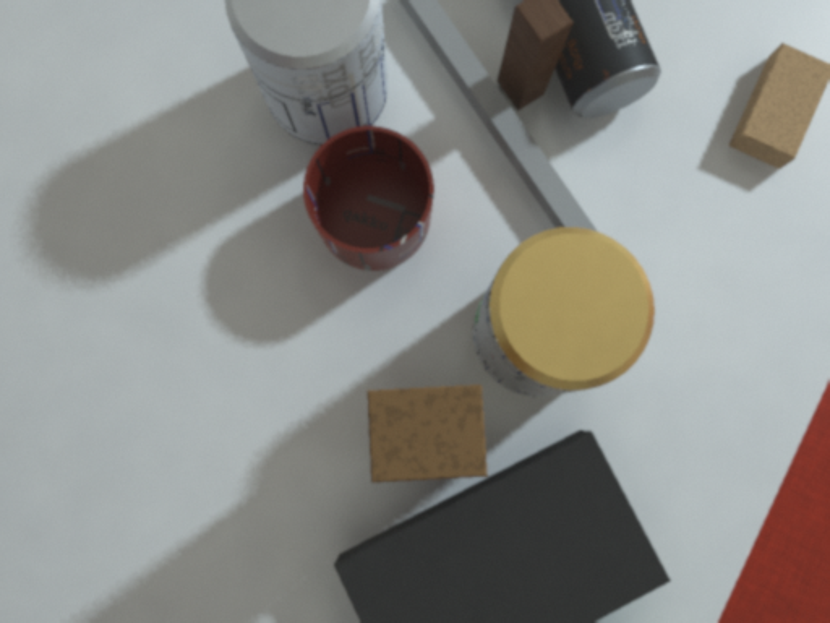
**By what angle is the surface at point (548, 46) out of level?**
Approximately 89 deg

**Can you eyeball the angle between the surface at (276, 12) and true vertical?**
Approximately 90 deg

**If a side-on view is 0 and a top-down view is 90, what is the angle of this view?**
Approximately 82 deg

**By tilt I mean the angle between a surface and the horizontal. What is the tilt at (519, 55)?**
Approximately 90 deg

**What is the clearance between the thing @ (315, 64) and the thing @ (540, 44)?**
Approximately 6.7 cm

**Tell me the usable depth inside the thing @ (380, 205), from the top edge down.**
Approximately 4.9 cm

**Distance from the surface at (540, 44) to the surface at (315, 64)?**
Approximately 11.4 cm

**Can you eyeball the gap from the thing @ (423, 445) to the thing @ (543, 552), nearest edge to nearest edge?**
Approximately 1.5 cm

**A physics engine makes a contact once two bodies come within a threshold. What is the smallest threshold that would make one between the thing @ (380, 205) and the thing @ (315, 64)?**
Approximately 1.2 cm

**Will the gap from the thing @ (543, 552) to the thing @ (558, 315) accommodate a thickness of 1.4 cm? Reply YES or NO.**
YES

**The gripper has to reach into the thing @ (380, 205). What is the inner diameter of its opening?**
Approximately 6.5 cm

